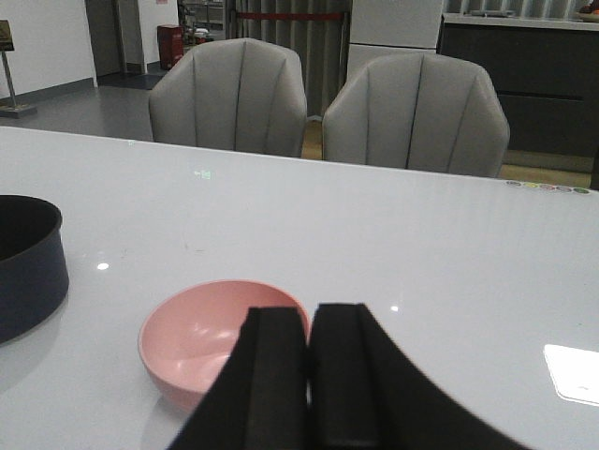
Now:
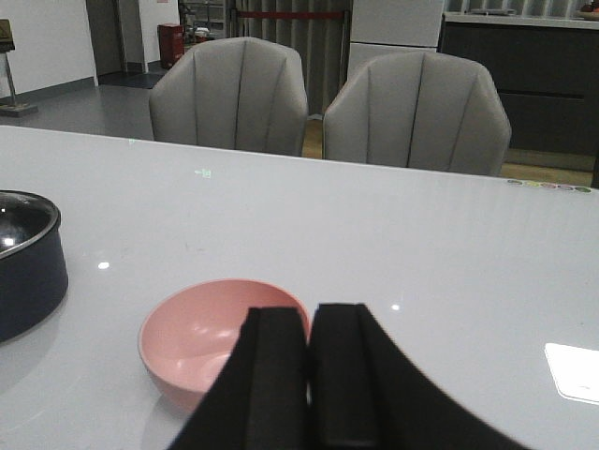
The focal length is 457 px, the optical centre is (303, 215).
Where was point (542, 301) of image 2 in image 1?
[541, 302]
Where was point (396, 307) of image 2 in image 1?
[395, 307]
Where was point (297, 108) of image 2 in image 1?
[296, 109]
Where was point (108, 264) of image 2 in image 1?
[107, 265]
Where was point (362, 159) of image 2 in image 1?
[361, 161]
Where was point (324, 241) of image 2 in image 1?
[323, 242]
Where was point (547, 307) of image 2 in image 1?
[545, 308]
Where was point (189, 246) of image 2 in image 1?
[189, 247]
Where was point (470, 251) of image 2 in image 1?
[469, 252]
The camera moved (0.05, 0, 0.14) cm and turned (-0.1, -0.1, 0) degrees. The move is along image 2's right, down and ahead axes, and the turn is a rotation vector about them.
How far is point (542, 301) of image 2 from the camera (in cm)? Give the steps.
Match in image 1: (541, 302)
Lens distortion: small
Corrected for the turn = (541, 302) rotated by (0.1, 0.1, 0) degrees = (542, 301)
Shift in x = 542 - 542 = 0 px, too small to triangulate
Depth ≈ 50.8 cm
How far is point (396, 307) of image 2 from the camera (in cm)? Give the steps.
Match in image 1: (395, 307)
Lens distortion: small
Corrected for the turn = (395, 307) rotated by (0.1, 0.1, 0) degrees = (396, 306)
Shift in y = 306 - 307 = -1 px, too small to triangulate
Depth ≈ 49.1 cm
